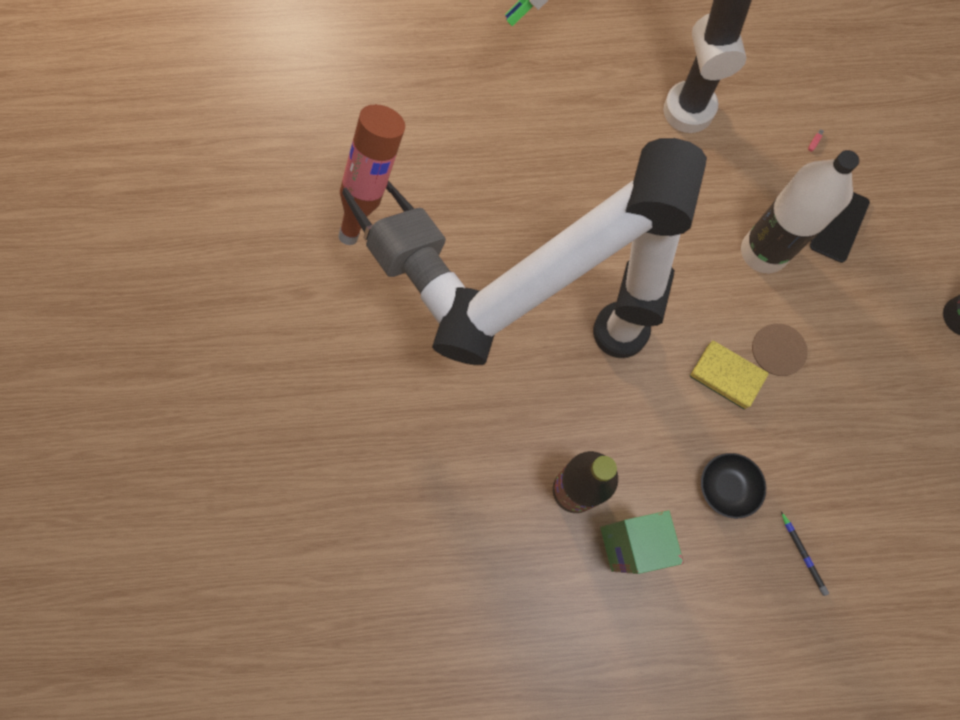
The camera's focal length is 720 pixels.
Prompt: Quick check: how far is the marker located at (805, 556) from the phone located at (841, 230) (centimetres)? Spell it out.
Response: Fifty-nine centimetres

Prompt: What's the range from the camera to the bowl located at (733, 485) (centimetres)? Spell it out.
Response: One hundred twenty centimetres

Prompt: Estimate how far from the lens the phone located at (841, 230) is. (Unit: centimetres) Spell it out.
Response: One hundred thirty-two centimetres

